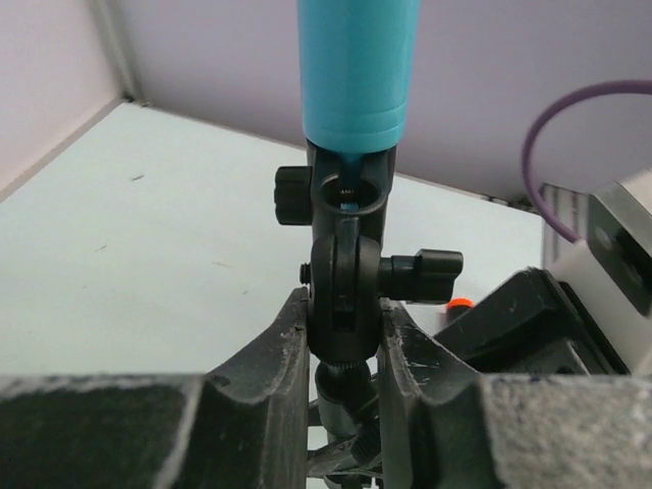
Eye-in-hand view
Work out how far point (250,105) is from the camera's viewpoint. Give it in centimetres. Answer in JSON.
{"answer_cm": 74.7}

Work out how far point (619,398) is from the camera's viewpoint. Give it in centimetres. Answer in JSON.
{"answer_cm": 3.2}

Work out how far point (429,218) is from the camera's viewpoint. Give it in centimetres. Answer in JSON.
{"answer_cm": 61.5}

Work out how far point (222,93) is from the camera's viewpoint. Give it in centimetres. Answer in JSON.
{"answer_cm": 74.8}

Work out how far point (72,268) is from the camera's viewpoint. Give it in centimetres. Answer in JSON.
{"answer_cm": 53.7}

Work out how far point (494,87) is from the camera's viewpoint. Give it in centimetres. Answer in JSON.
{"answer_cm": 58.7}

